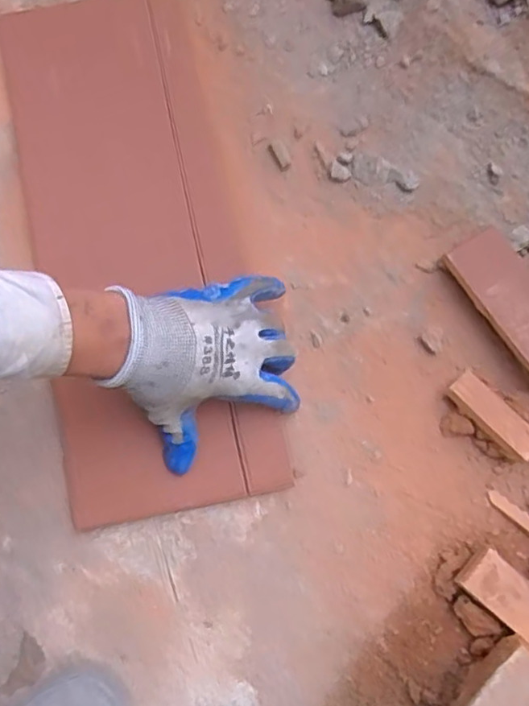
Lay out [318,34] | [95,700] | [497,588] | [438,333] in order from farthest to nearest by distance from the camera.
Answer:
[318,34] > [438,333] > [497,588] > [95,700]

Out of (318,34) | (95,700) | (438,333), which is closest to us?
(95,700)

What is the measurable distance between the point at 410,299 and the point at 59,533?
0.375m

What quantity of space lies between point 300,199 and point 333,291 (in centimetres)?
9.6

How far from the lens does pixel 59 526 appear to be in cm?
50.6

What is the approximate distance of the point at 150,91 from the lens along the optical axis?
585 millimetres

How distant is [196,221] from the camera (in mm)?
578

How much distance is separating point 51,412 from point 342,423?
25.5 cm

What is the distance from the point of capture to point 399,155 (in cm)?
60.7

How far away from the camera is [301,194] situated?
0.594 meters

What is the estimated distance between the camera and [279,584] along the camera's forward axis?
0.514 metres

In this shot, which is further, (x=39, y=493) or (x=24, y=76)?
(x=24, y=76)

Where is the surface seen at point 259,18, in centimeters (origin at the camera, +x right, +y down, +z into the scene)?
(-0.6, -33.7, 63.3)

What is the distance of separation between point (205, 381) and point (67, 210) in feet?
0.789

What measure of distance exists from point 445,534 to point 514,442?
9.7cm

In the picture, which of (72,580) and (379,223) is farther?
(379,223)

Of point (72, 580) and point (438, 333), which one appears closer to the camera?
point (72, 580)

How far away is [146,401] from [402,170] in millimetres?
340

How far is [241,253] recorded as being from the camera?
0.572m

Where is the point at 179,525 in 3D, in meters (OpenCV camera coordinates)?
(-0.072, 0.147, 0.516)

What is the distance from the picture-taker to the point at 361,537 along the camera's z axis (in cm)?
52.6

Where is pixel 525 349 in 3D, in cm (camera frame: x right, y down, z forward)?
(22.5, -0.2, 54.8)

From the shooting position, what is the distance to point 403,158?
0.606m
